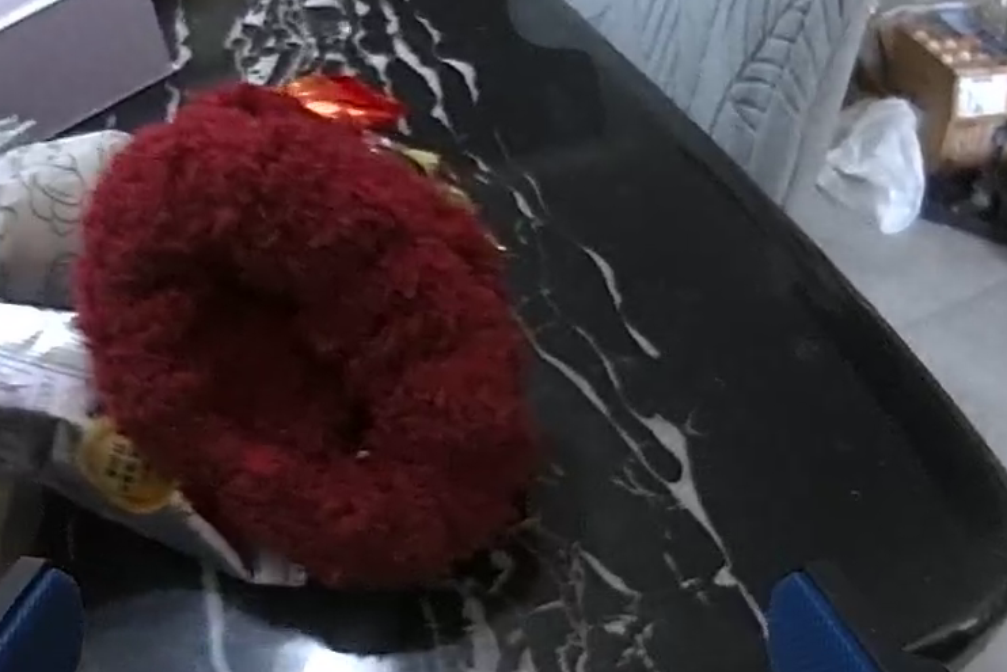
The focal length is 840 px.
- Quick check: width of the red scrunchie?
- about 10.7 cm
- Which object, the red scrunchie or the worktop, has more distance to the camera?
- the worktop
